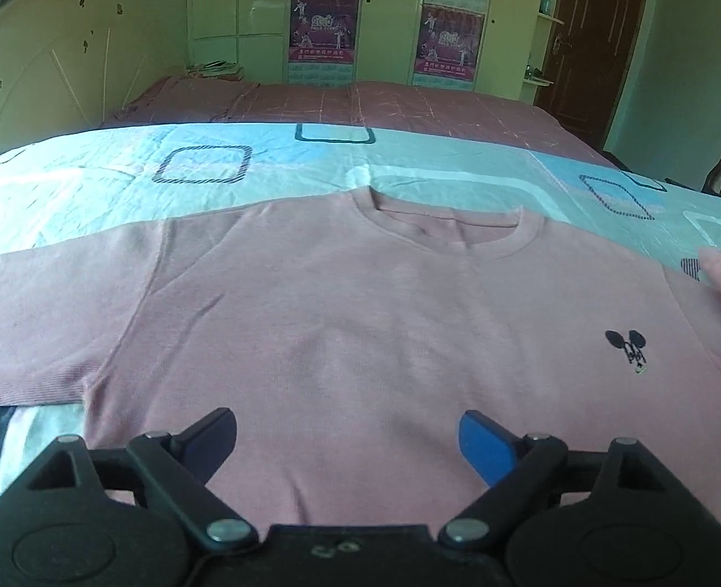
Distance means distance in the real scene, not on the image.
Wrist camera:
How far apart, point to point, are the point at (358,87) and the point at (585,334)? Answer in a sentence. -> The straight-line distance between the point at (358,87) and the point at (585,334) is 65.6 in.
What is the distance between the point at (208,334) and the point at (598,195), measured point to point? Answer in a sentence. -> The Euclidean distance from the point at (208,334) to the point at (598,195) measures 21.2 in.
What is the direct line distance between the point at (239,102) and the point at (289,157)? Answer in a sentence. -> The distance separating the point at (239,102) and the point at (289,157) is roughly 51.3 in.
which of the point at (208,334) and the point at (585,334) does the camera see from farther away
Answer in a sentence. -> Of the point at (208,334) and the point at (585,334), the one with the larger depth is the point at (585,334).
